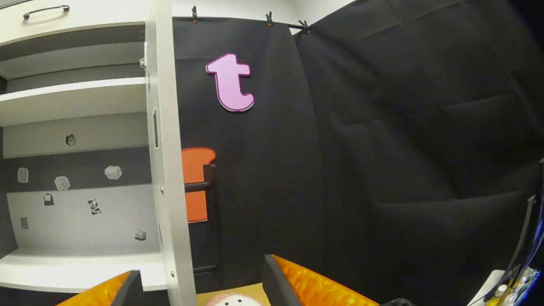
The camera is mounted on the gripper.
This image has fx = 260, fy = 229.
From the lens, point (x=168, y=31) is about 18.3cm away.
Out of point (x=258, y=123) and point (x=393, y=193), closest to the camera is point (x=393, y=193).
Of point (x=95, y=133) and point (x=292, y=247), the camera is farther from point (x=292, y=247).
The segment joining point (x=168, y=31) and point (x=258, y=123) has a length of 84.8cm.
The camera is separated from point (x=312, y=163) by 114.3cm.
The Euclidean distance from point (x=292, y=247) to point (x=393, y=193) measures 52.2cm.
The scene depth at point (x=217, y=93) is 95.3cm.
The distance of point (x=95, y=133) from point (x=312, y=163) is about 90.0cm.
